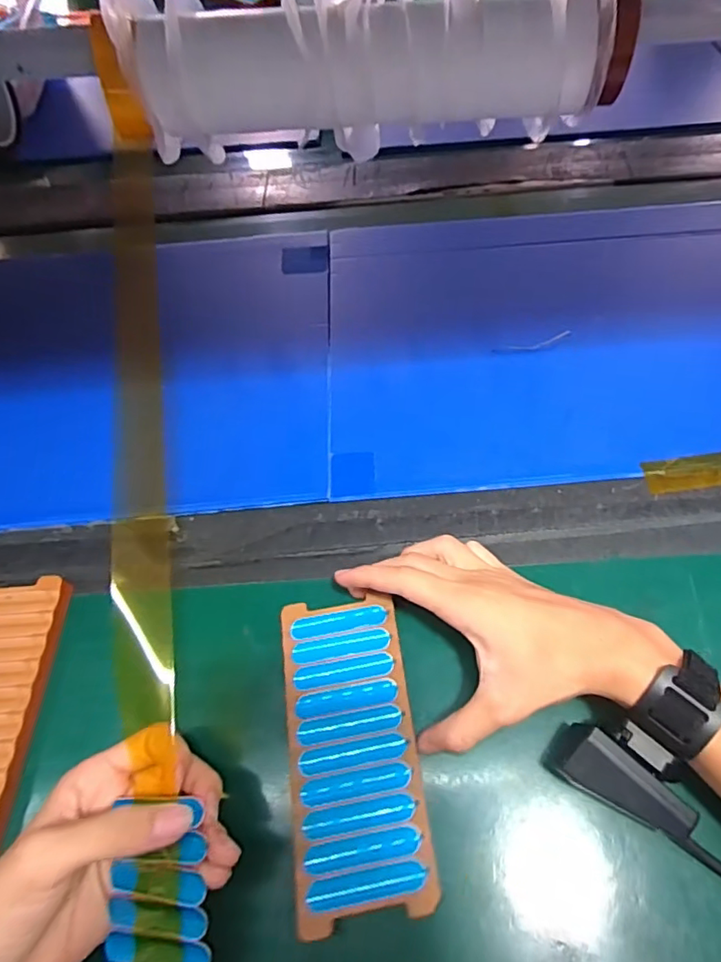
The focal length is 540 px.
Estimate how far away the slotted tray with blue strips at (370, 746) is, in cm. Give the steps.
Edges: (352, 602), (367, 911)
True size ≈ 18.2 cm
Apparent size = √((367 - 352)² + (911 - 602)²) = 309 px
Depth = focal length × true size / apparent size = 540 × 18.2 / 309 = 31.8 cm
